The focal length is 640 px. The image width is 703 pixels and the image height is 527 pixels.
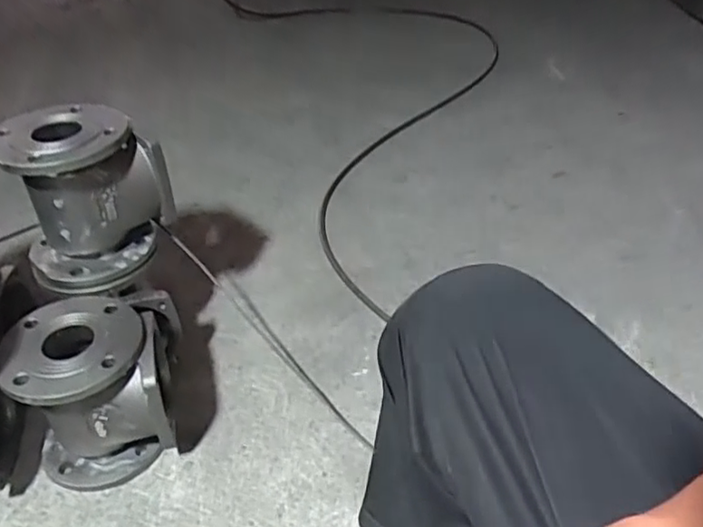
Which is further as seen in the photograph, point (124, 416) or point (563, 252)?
point (563, 252)

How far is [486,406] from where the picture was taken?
1.393ft

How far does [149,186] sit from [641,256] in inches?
36.50

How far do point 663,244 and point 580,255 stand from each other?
0.188 meters

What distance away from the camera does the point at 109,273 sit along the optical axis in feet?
2.801

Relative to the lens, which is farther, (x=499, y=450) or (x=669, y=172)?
(x=669, y=172)

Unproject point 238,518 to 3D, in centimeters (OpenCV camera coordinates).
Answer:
(-14.3, 32.4, 81.0)

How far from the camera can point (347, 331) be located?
1.034 m

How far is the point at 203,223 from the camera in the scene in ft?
3.900

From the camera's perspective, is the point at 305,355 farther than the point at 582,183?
No

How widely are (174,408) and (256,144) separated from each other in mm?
685

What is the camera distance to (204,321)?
1054mm

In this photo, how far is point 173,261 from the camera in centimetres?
103.2

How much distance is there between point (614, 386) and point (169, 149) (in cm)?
129.9

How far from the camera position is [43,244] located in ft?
2.945

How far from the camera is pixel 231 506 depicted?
821 millimetres

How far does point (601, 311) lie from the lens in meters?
1.235

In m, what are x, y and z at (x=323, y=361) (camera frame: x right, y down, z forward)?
(-0.043, 0.151, 0.982)

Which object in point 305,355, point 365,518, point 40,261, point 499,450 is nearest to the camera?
point 499,450

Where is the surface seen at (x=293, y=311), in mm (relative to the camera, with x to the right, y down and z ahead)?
(-96, 78, 1051)

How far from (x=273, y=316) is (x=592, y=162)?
2.220 feet

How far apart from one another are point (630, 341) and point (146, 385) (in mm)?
731

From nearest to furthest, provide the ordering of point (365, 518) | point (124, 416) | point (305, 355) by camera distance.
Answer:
point (365, 518)
point (124, 416)
point (305, 355)
